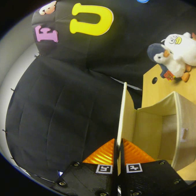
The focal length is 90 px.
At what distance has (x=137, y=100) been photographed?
1012mm

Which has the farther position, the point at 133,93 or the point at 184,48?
the point at 133,93

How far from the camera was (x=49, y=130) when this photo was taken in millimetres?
740

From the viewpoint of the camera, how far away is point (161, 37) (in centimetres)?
34.8

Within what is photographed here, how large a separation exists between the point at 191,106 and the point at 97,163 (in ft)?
0.969

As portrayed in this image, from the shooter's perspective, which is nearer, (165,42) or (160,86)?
(165,42)

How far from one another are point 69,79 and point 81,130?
59.3 cm

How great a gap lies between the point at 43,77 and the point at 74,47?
485mm

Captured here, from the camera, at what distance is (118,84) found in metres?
1.021

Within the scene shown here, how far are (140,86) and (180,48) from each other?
2.793 ft

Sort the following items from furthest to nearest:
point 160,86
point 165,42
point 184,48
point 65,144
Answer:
1. point 65,144
2. point 160,86
3. point 165,42
4. point 184,48

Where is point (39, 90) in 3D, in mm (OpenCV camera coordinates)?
(-612, -93, 848)

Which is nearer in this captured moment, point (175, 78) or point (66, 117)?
point (175, 78)

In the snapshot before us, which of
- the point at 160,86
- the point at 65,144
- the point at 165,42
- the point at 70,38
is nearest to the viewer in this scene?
the point at 165,42

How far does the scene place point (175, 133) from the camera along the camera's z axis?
25.2 centimetres

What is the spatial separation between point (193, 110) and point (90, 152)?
872mm

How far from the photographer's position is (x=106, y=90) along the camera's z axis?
977 millimetres

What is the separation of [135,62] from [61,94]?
2.433ft

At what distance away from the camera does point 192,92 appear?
239 mm

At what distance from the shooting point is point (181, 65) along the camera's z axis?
0.829ft

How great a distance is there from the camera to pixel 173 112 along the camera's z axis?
0.279m

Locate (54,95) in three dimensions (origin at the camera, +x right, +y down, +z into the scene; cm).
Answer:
(-43.0, -3.0, 86.4)

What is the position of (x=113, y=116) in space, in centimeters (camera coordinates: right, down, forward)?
(14.4, 20.5, 89.8)
